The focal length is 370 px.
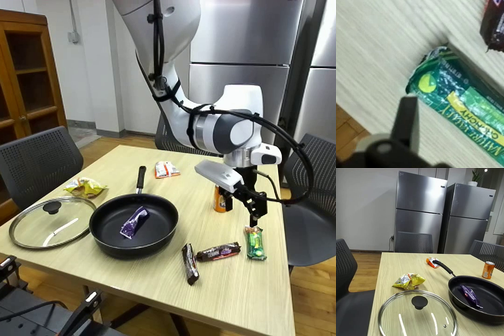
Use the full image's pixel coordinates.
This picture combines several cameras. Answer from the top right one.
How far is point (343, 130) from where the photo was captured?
1223 millimetres

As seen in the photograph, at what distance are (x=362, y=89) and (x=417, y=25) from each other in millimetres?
73

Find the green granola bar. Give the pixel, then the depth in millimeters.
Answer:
(482, 119), 275 millimeters

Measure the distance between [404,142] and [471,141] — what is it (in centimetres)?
20.0

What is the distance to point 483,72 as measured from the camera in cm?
28.5

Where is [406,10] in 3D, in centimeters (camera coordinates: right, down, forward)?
(-0.9, -5.4, 27.2)

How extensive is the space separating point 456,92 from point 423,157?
0.085 meters

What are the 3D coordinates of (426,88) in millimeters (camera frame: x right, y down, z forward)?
(5, 3, 272)

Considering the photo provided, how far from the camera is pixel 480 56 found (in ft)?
0.916

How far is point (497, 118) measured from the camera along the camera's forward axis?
0.274 m

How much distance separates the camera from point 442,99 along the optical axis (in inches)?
10.74

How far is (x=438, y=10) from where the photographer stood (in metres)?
0.268

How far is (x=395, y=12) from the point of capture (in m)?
0.274

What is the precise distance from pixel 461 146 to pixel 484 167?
28mm

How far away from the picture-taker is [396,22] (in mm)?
277
